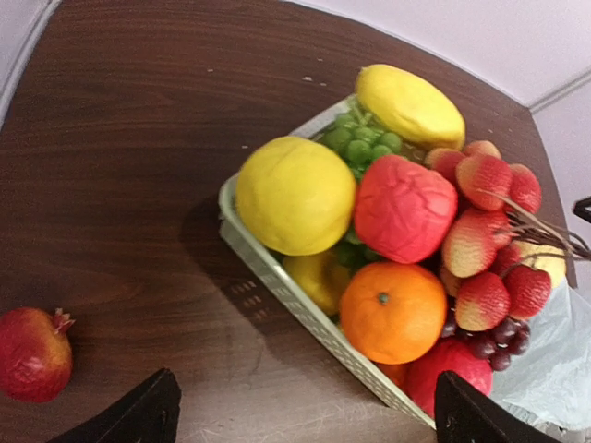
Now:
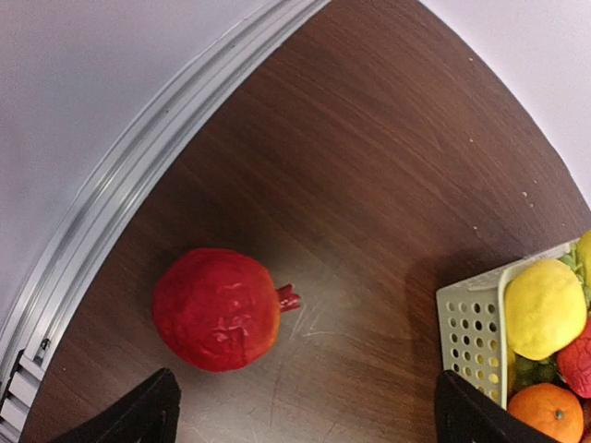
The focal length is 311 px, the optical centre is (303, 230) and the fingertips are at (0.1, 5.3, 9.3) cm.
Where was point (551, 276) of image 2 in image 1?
[256, 164]
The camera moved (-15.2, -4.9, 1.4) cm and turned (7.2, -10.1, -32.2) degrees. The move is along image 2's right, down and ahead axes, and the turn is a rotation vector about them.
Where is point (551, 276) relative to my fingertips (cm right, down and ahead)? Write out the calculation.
Same point in image 1: (256, 164)
Lens distortion: too large to triangulate
Depth ≈ 17.0 cm
Right of the camera ≈ 17.5 cm
Down from the camera ≈ 3.2 cm
Offset = (right, down, depth) − fingertips = (17.5, 3.2, 17.0) − (0.1, 5.3, 9.3) = (17.4, -2.1, 7.7) cm
Is that point where the fingertips would close? no
